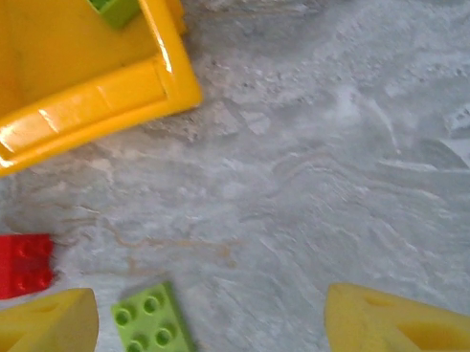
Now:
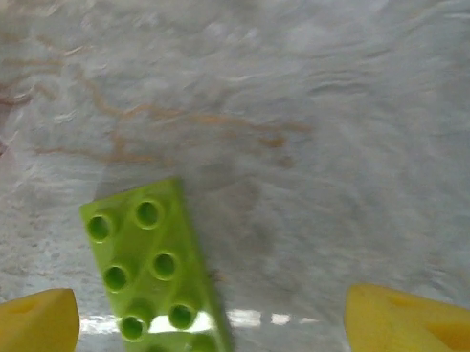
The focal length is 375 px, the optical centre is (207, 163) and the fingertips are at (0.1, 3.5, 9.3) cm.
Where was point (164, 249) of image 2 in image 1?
[162, 326]
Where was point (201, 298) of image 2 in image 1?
out of view
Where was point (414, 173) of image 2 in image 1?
[308, 263]
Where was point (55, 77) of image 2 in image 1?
[92, 227]
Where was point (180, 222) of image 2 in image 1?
[170, 308]
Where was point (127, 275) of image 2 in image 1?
[141, 347]
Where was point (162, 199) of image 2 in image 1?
[158, 295]
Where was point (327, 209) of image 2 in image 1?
[260, 291]
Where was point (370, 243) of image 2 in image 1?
[290, 310]
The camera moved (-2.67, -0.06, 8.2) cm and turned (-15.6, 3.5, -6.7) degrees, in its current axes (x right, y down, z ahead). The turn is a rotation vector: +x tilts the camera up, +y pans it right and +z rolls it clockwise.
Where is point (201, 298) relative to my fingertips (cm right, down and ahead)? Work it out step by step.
Same point in image 1: out of view, so can't triangulate
Depth: about 11.3 cm
Right of the camera = (x - centre x) * depth / focal length = (201 - 207) * 11.3 / 375 = -0.2 cm
Down from the camera = (y - centre y) * depth / focal length = (298 - 163) * 11.3 / 375 = 4.1 cm
From the fingertips = (right, down, depth) - fingertips = (-0.2, 4.1, 11.3) - (0.1, 3.5, 9.3) = (-0.3, 0.6, 2.0) cm
Between the fingers? no
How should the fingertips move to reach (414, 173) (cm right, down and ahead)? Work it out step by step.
Same point in image 1: (308, 263)
Lens distortion: small
With the camera's turn undone = (308, 263) rotated by (15.6, -3.5, 6.7) degrees = (275, 167)
Disparity in x = 275 - 414 = -139 px
Pixels from centre = 275 - 207 = 68 px
Depth = (focal length * move right - pixels from centre * move ahead) / disparity = (375 * (-2.67) - 68 * 8.2) / (-139) = (-1001.25 - 557.6) / (-139) = -1558.85 / (-139) = 11.2 cm
Right of the camera = (x - centre x) * depth / focal length = (414 - 207) * 11.2 / 375 = 6.2 cm
Down from the camera = (y - centre y) * depth / focal length = (173 - 163) * 11.2 / 375 = 0.3 cm
From the fingertips = (right, down, depth) - fingertips = (6.2, 0.3, 11.2) - (0.1, 3.5, 9.3) = (6.1, -3.2, 1.9) cm
Between the fingers? no
